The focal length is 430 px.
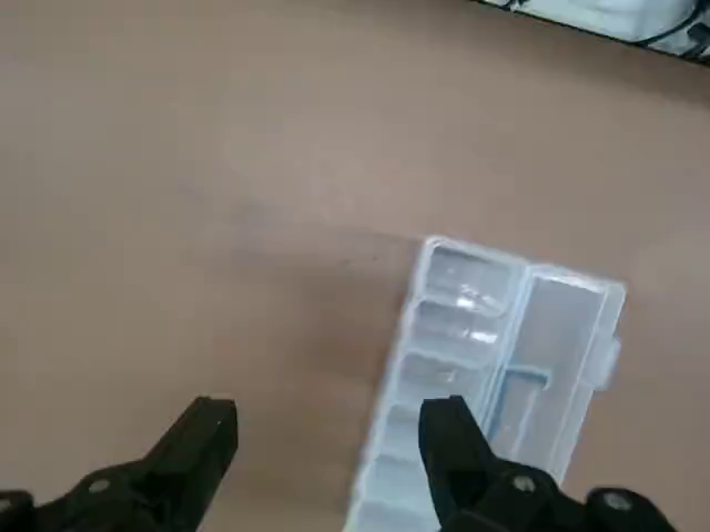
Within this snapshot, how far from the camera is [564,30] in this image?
0.490m

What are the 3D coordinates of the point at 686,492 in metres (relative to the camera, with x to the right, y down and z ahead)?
(0.427, 0.290, 0.556)

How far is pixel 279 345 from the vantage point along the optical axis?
53.9cm

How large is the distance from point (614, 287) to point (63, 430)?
693 mm

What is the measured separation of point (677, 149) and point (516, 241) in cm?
21.6

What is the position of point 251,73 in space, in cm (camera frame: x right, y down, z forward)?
(-12.6, -23.1, 50.0)

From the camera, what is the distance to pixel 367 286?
53.0 centimetres

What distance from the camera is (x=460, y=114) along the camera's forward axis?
504 mm

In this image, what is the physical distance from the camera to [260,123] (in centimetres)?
50.7

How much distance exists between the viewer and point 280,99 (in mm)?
503

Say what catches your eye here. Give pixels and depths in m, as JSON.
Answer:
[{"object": "table", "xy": [168, 222], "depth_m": 0.522}]

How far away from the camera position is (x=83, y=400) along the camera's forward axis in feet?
1.796

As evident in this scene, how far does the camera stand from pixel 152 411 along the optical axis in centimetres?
54.9

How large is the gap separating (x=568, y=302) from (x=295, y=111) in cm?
40.2

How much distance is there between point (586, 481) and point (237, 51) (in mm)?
693
